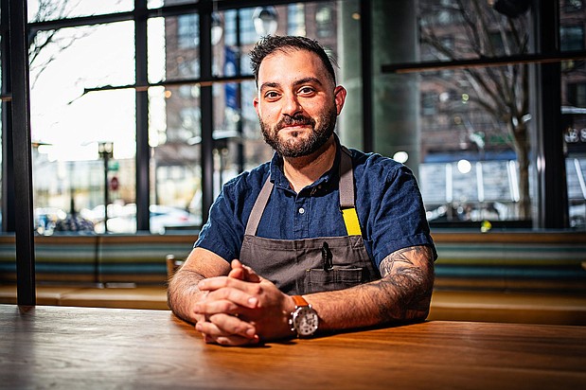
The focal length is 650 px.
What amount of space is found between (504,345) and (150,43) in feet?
18.1

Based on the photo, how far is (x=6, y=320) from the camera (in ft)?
4.84

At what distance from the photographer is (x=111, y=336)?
1.26 m

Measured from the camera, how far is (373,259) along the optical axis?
178 cm

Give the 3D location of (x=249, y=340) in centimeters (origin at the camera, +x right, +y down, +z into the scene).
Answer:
(-8, 26, 117)

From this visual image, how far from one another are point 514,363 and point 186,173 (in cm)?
618

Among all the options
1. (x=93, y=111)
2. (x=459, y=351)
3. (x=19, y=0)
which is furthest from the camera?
(x=93, y=111)

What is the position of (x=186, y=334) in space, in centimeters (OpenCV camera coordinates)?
(-21, 28, 130)

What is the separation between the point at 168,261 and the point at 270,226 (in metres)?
1.69

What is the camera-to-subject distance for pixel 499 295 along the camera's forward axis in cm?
426

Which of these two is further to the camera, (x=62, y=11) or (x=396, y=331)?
(x=62, y=11)

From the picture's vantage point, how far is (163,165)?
6419 millimetres

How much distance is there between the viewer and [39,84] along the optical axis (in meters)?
5.31

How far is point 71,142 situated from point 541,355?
5.81 metres

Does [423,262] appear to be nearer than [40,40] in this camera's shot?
Yes

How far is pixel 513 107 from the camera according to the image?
225 inches

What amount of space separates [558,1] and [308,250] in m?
4.21

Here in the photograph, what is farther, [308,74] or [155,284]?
[155,284]

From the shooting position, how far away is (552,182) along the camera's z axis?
5.05 m

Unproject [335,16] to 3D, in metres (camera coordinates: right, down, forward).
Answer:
(0.42, -1.75, 6.38)

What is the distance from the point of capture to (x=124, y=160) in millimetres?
6134

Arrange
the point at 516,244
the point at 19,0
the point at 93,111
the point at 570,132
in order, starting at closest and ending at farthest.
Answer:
the point at 19,0
the point at 516,244
the point at 570,132
the point at 93,111

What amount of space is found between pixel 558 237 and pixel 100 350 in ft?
12.4
